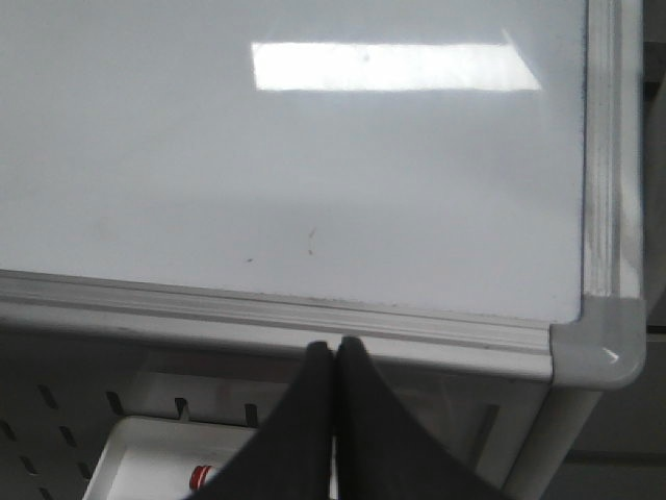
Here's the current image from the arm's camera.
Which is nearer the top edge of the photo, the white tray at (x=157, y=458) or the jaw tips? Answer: the jaw tips
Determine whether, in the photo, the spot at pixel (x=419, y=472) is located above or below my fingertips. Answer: below
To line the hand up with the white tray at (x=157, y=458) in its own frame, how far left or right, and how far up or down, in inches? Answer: 4.1 in left, 6.2 in down
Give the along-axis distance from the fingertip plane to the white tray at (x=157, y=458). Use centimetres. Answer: 14.3 cm
